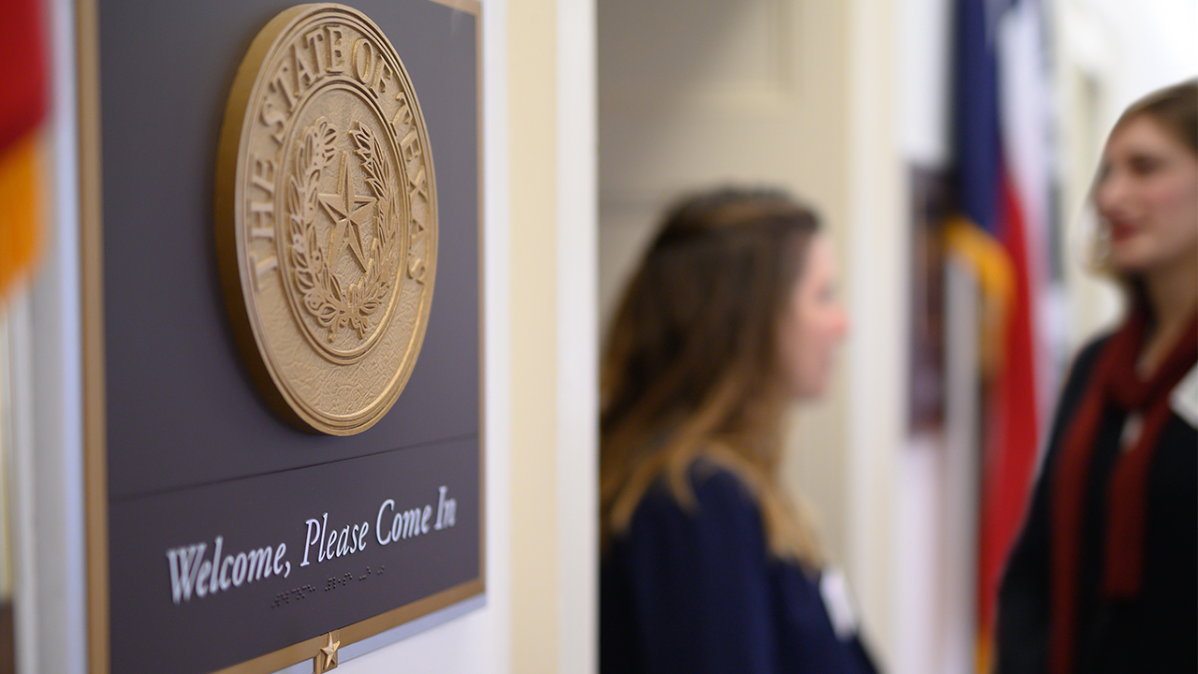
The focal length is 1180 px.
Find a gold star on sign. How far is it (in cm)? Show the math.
Location: (346, 214)
Opposite edges: (343, 152), (362, 270)
Size in pixels = sqrt((362 - 343)**2 + (270 - 152)**2) = 120 px
True size ~ 6.3 cm
Depth = focal length * true size / size in pixels = 1180 * 6.3 / 120 = 62.0 cm
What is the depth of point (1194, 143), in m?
0.791
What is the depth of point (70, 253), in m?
0.510
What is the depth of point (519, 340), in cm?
82.6
